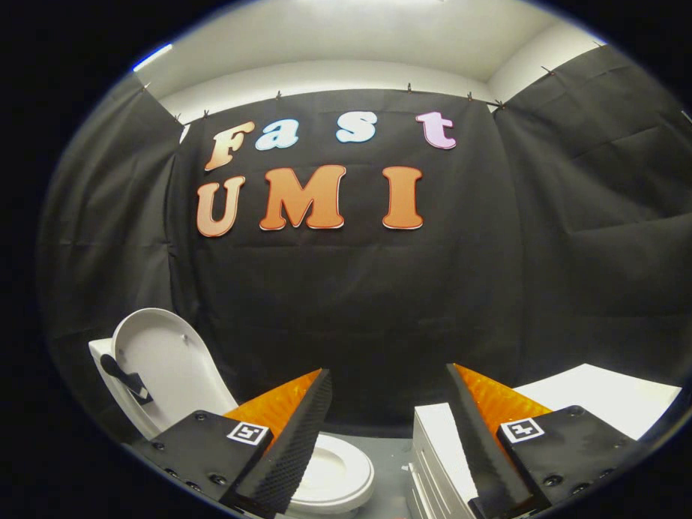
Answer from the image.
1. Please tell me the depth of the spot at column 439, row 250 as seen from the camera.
Approx. 101.5 cm.
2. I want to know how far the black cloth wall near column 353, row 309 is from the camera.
Approx. 107.0 cm.
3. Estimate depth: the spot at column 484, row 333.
Approx. 93.5 cm.
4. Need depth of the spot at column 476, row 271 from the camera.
Approx. 97.2 cm.
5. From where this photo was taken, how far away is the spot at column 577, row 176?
Approx. 59.5 cm.
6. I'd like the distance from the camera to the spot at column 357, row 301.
Approx. 106.8 cm.
